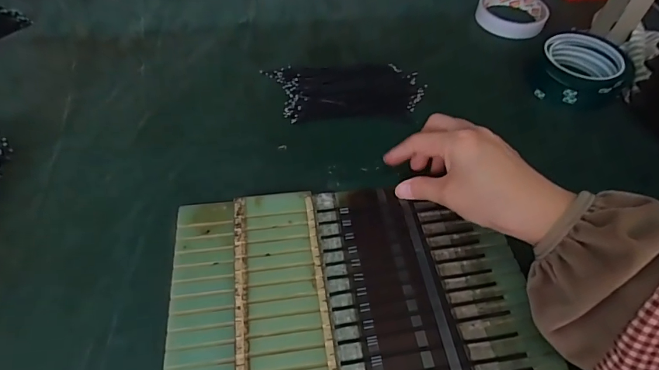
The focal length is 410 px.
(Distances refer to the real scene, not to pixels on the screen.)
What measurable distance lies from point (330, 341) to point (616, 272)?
0.567 ft

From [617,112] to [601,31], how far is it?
107mm

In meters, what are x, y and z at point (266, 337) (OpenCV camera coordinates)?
(-0.042, 0.102, 0.273)

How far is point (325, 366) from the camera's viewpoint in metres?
0.262

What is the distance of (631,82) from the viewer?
0.446 meters

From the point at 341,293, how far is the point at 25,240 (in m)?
0.249

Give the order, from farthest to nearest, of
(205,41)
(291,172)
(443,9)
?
1. (443,9)
2. (205,41)
3. (291,172)

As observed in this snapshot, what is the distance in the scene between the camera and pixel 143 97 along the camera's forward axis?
427 millimetres

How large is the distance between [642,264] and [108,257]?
0.347 metres

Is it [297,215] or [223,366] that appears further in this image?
[297,215]

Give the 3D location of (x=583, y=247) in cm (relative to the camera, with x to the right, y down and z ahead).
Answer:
(14.9, 3.6, 24.0)

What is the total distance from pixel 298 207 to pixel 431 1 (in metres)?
0.390

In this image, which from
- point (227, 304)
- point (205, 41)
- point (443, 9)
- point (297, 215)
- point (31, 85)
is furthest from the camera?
point (443, 9)

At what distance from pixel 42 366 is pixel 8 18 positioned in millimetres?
455

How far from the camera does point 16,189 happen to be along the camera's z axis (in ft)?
1.154

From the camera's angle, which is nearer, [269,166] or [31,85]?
[269,166]

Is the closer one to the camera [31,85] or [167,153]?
[167,153]

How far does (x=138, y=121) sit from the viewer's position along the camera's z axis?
404 mm

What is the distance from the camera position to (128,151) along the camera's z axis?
382mm

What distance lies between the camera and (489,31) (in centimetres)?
52.3

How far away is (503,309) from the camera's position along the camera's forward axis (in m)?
0.294

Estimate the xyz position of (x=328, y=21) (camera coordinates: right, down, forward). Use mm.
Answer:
(-2, -214, 534)

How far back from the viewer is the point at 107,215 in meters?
0.337
